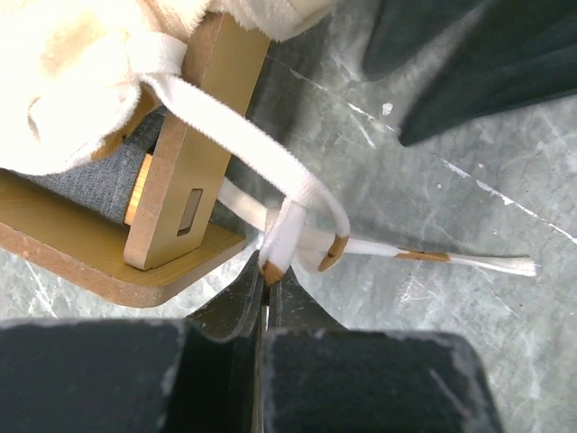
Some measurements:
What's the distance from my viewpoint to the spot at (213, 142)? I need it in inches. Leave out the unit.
6
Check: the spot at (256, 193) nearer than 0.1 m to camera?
No
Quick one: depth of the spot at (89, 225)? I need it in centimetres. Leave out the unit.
15
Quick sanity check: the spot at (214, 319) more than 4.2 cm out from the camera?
Yes
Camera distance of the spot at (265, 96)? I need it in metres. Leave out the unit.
0.21
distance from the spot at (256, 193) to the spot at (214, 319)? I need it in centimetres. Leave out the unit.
15
